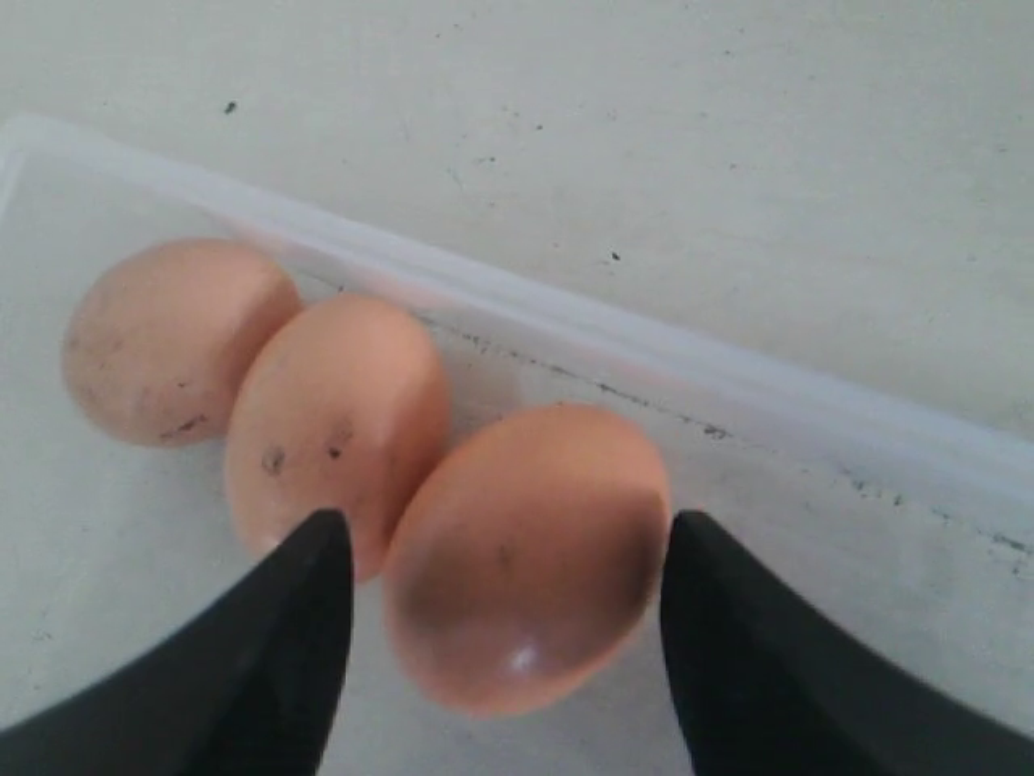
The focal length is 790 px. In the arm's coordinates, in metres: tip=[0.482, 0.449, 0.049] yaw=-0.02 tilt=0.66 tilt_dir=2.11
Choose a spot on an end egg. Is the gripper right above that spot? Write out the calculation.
End egg: at (525, 558)
Where the gripper would land: (510, 566)
Gap right in the picture ≈ 0.005 m
Gap up in the picture ≈ 0.001 m
Picture right, in the arm's axes = (cos(yaw), sin(yaw)) = (cos(-0.02), sin(-0.02)) = (1.000, -0.020)
Picture up, in the arm's axes = (-sin(yaw), cos(yaw)) = (0.020, 1.000)
Move = gap right * picture right + gap up * picture up = 0.005 * (1.000, -0.020) + 0.001 * (0.020, 1.000) = (0.005, 0.001) m
Target = tip + move = (0.482, 0.449) + (0.005, 0.001) = (0.487, 0.450) m
Distance to move = sqrt(0.005^2 + 0.001^2) = 0.005 m
Lined up (within 0.02 m)? 0.005 < 0.02, so yes
